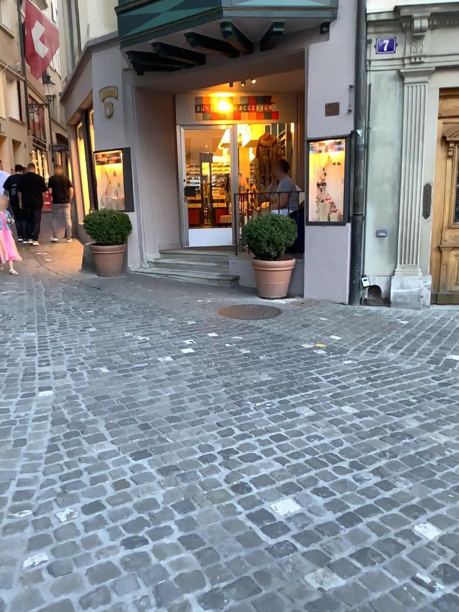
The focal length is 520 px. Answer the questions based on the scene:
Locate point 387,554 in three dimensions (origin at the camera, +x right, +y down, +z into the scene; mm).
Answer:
(572, 902, 1905)

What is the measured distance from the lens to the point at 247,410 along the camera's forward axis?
10.6ft

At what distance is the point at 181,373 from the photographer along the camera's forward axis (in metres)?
3.84

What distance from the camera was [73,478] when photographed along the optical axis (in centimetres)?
241

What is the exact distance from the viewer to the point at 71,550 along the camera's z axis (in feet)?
6.33

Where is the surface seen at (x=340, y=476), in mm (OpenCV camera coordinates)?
(520, 797, 2451)

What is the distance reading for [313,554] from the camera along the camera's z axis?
75.0 inches

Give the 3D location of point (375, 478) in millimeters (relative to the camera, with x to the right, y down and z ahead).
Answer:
(674, 802, 2431)

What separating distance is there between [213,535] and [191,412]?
1.20 m

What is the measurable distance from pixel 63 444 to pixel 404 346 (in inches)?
122

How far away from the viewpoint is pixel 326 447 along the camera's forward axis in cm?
275

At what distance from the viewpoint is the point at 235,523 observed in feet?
6.83

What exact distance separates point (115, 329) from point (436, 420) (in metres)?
3.00

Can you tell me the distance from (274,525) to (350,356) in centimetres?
245

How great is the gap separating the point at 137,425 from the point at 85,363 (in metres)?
1.20

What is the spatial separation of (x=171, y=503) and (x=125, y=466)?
0.40 metres

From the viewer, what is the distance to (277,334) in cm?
496

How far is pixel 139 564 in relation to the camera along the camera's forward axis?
185 centimetres
